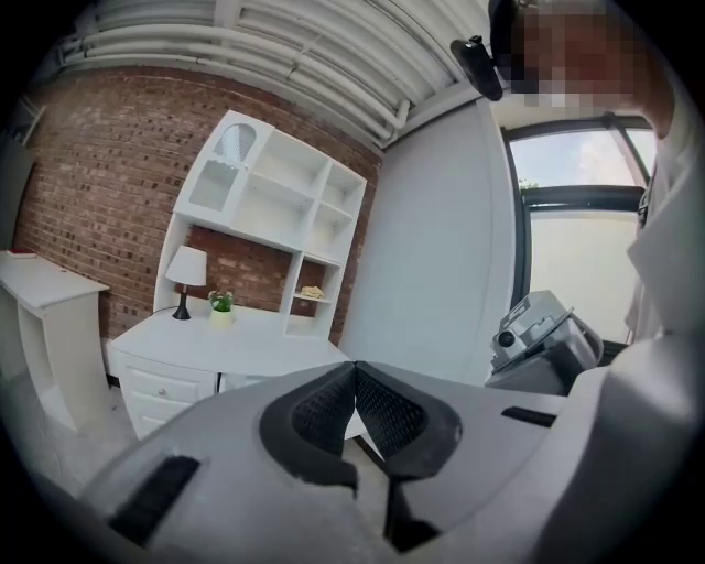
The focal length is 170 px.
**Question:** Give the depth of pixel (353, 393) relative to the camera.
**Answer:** 9.9 cm

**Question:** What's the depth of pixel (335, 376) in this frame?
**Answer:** 9.0 cm

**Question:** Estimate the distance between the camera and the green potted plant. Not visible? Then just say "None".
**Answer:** 74.5 cm

